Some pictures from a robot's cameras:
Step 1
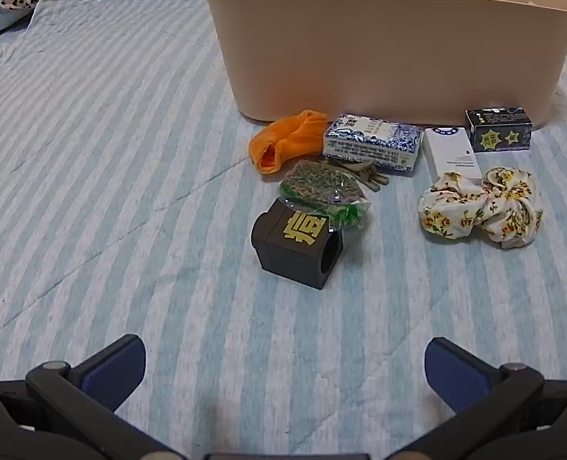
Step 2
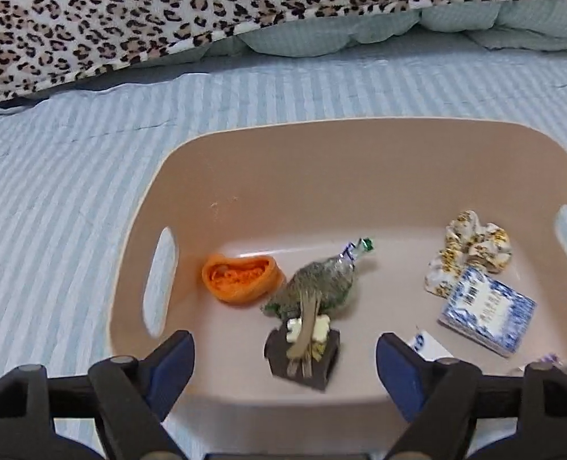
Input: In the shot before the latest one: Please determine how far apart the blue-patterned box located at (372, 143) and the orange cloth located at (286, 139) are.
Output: approximately 6.0 cm
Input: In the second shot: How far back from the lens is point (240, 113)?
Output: approximately 51.7 cm
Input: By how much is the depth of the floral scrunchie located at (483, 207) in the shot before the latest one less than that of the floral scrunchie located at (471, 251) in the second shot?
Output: 9.4 cm
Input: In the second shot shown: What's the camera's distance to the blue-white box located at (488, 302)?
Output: approximately 27.5 cm
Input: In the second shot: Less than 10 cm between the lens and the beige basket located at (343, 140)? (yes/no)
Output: no
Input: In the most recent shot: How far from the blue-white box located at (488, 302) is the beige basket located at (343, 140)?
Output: approximately 15.7 cm
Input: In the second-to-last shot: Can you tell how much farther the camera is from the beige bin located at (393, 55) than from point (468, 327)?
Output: approximately 6.5 cm
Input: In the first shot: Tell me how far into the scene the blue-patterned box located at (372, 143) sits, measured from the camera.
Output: approximately 27.4 cm
